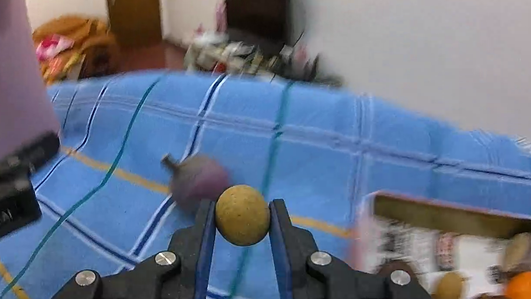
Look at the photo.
For the small round yellow-brown fruit, the width is 2.3 cm.
The distance from the camera to the stem comes out to 19.4 cm.
Seen from the camera, the small round yellow-brown fruit lies at a depth of 10.5 cm.
The range from the camera to the blue checked cloth is 23.3 cm.
